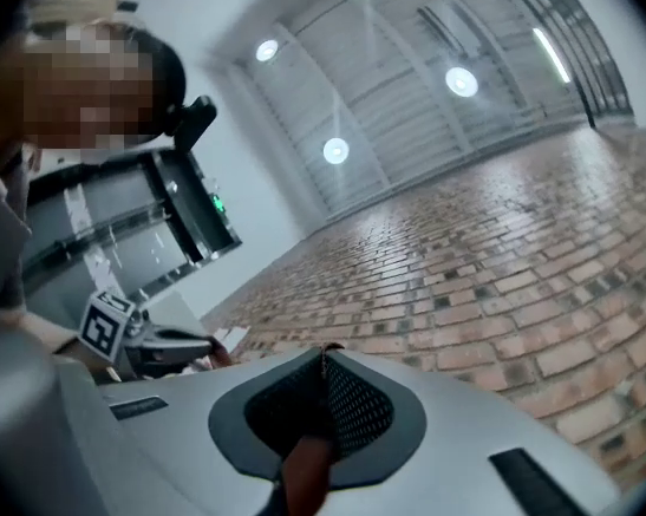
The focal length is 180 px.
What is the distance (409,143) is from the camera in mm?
3178

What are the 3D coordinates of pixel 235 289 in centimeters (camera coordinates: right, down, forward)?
(-123.3, 45.0, 234.8)

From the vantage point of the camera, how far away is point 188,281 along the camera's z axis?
1.875 metres

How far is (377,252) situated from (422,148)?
3.603 m

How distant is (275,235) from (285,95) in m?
3.757

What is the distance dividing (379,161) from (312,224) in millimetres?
2143

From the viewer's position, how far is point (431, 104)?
262.8 centimetres

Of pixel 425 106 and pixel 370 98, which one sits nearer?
pixel 425 106

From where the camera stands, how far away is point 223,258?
234.7 cm

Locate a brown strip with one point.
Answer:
(306, 477)

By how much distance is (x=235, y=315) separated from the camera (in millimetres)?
1231

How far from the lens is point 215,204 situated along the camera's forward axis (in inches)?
92.98

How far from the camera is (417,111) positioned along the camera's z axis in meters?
2.819

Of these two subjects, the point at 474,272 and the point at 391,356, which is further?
the point at 474,272

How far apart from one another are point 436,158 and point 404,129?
36.55 inches

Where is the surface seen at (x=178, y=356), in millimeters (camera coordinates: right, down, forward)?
(-198, 134, 187)

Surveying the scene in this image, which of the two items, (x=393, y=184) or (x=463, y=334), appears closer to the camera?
(x=463, y=334)

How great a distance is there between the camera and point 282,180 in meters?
3.898
